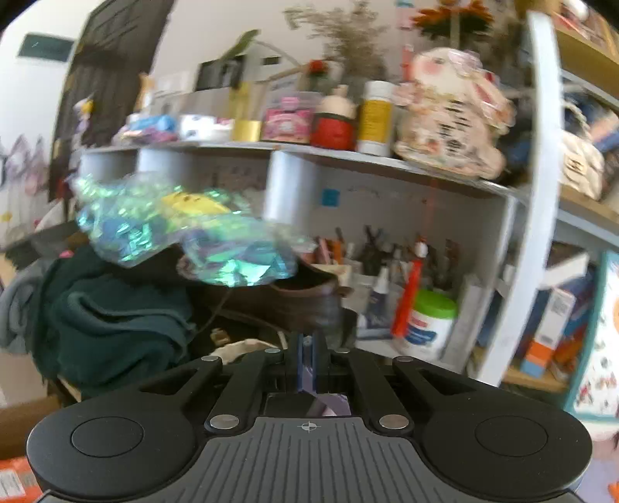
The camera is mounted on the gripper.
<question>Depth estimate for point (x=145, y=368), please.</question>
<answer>200 mm</answer>
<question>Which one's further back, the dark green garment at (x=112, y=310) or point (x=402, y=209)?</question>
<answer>point (x=402, y=209)</answer>
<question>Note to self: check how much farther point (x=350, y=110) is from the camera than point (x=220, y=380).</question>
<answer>320 mm</answer>
